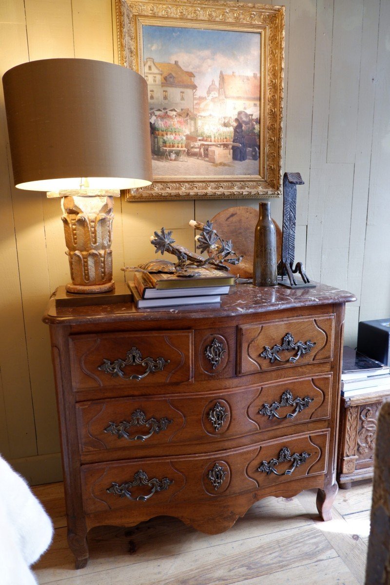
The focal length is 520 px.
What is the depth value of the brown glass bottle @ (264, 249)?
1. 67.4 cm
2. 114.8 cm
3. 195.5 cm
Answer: 3
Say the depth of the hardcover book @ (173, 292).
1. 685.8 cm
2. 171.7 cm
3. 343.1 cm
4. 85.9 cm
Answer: 2
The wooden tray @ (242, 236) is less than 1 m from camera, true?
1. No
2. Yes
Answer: 1
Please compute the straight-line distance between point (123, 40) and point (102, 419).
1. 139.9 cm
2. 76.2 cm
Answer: 1
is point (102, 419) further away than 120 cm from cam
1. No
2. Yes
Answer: 2
